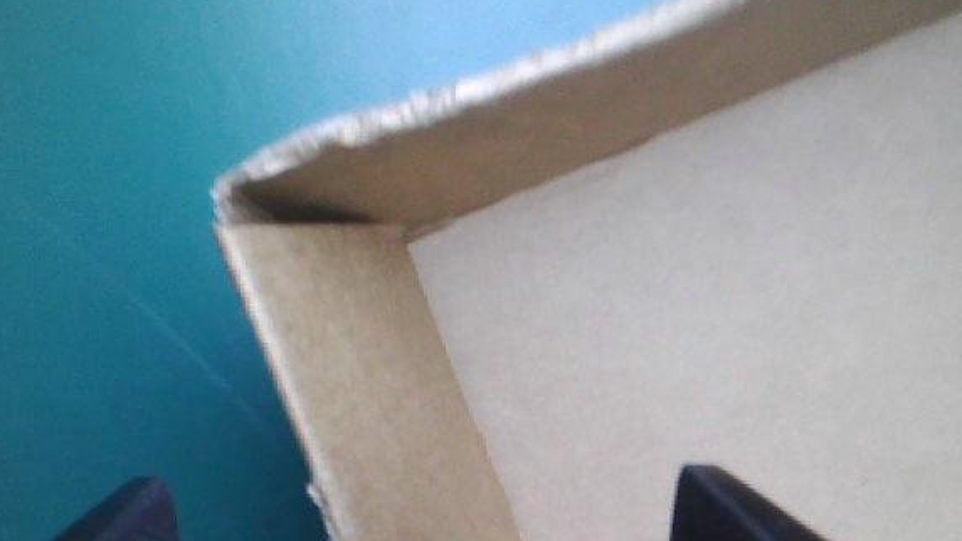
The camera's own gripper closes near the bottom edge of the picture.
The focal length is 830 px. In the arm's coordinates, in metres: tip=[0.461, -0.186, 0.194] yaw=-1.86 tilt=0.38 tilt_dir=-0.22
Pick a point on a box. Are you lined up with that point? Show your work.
Box: pixel (653, 246)
Going straight down, the gripper lands at: (434, 429)
Gap right in the picture ≈ 0.063 m
Gap up in the picture ≈ 0.051 m
Picture right, in the arm's axes = (cos(yaw), sin(yaw)) = (cos(-1.86), sin(-1.86)) = (-0.285, -0.958)
Picture up, in the arm's axes = (-sin(yaw), cos(yaw)) = (0.958, -0.285)
Move = gap right × picture right + gap up × picture up = 0.063 × (-0.285, -0.958) + 0.051 × (0.958, -0.285) = (0.031, -0.075) m
Goal = tip + move = (0.461, -0.186) + (0.031, -0.075) = (0.492, -0.261) m
Length of the move = √(0.031² + (-0.075)²) = 0.081 m
Lined up (within 0.02 m)? 0.081 ≥ 0.02, so no
